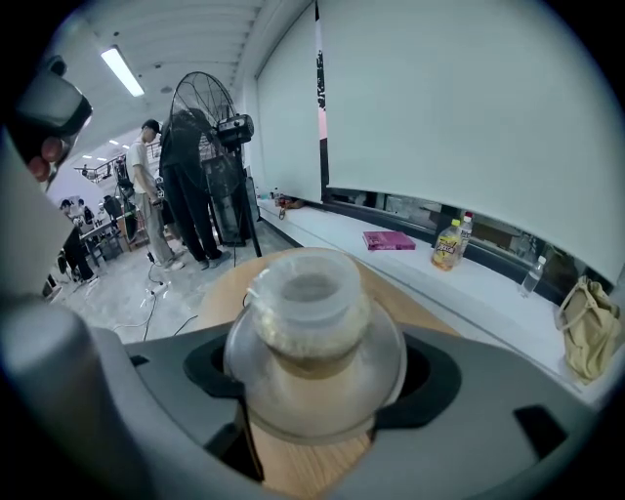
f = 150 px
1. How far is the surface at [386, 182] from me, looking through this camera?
approximately 71 cm
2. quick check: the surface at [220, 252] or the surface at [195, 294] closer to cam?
the surface at [195, 294]
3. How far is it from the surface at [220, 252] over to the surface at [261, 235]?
approximately 71 cm
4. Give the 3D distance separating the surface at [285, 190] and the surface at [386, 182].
approximately 130 cm
